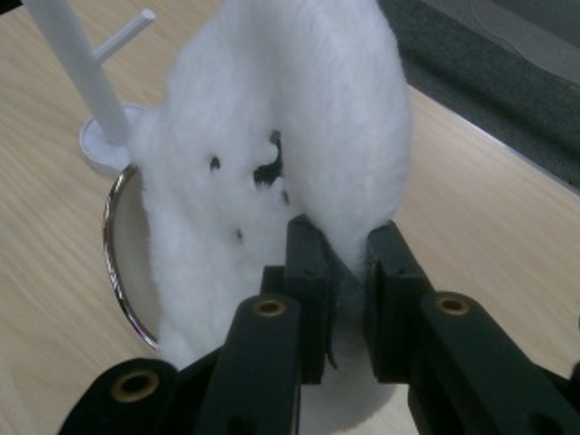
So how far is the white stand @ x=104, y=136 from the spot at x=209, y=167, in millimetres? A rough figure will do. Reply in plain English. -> Somewhere around 209 mm.
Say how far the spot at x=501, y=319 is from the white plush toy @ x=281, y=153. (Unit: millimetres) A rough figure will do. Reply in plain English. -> It comes to 230 mm.
